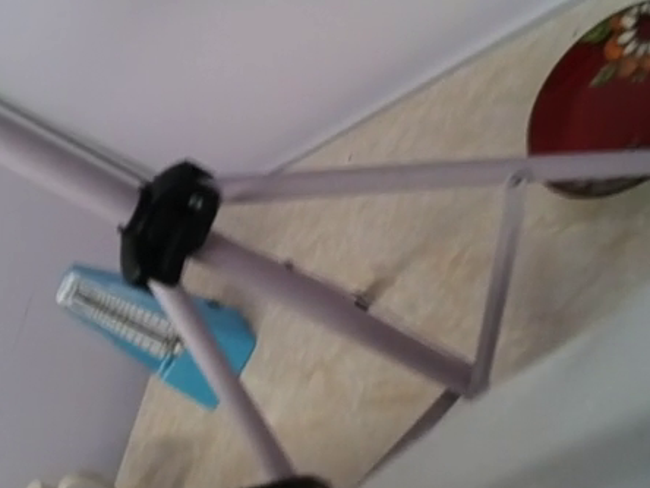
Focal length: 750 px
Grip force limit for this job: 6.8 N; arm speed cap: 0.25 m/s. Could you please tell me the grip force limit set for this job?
6.8 N
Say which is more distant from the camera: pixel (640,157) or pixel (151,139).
Pixel (151,139)
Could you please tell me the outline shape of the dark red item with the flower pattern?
It appears to be round, though part of it is out of view.
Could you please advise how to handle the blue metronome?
Gently, holding its solid body
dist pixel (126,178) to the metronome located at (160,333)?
Approx. 382 mm
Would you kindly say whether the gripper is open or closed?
Sorry, that can't be told from this photo
